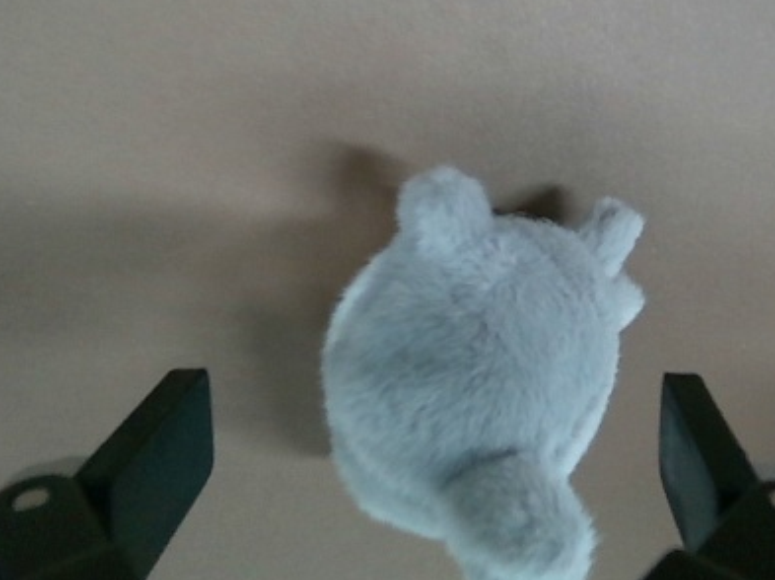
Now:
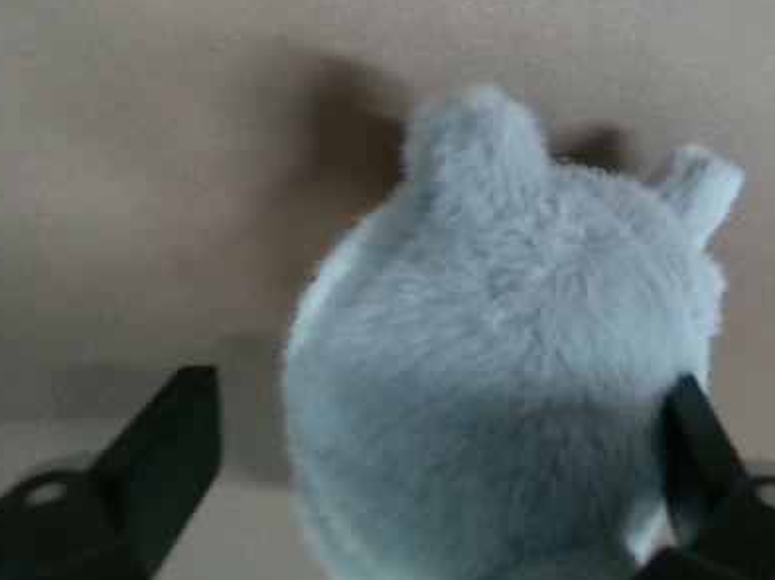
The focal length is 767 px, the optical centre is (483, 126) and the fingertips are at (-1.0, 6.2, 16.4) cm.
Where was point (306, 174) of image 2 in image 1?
[333, 213]
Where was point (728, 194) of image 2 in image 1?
[633, 232]
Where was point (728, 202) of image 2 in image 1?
[633, 238]
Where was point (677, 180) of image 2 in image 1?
[594, 223]
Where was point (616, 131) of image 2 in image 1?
[558, 189]
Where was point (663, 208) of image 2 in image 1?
[578, 243]
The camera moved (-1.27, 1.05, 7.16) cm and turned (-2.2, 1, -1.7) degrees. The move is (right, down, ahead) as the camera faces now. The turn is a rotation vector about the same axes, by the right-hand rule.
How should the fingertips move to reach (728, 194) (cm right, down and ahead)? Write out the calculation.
Match in image 1: (633, 232)
Lens distortion: small
Corrected for the turn = (633, 232) rotated by (2.2, -1, 1.7) degrees = (616, 206)
Shift in x = 616 - 728 = -112 px
Pixels from centre = 616 - 483 = 133 px
Depth = (focal length * move right - pixels from centre * move ahead) / shift = (767 * (-1.27) - 133 * 7.16) / (-112) = (-974.09 - 952.28) / (-112) = -1926.37 / (-112) = 17.2 cm
Right of the camera = (x - centre x) * depth / focal length = (728 - 483) * 17.2 / 767 = 5.5 cm
Down from the camera = (y - centre y) * depth / focal length = (194 - 126) * 17.2 / 767 = 1.5 cm
From the fingertips = (right, down, depth) - fingertips = (5.5, 1.5, 17.2) - (-1.0, 6.2, 16.4) = (6.5, -4.7, 0.8) cm
If I closed now, would that point be between the fingertips? no
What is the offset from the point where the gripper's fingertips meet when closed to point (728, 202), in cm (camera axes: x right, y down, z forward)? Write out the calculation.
Match in image 1: (633, 238)
Lens distortion: small
Corrected for the turn = (633, 238) rotated by (2.2, -1, 1.7) degrees = (616, 212)
Shift in x = 616 - 728 = -112 px
Pixels from centre = 616 - 483 = 133 px
Depth = (focal length * move right - pixels from centre * move ahead) / shift = (767 * (-1.27) - 133 * 7.16) / (-112) = (-974.09 - 952.28) / (-112) = -1926.37 / (-112) = 17.2 cm
Right of the camera = (x - centre x) * depth / focal length = (728 - 483) * 17.2 / 767 = 5.5 cm
Down from the camera = (y - centre y) * depth / focal length = (202 - 126) * 17.2 / 767 = 1.7 cm
From the fingertips = (right, down, depth) - fingertips = (5.5, 1.7, 17.2) - (-1.0, 6.2, 16.4) = (6.5, -4.5, 0.8) cm
If I closed now, would that point be between the fingertips? no
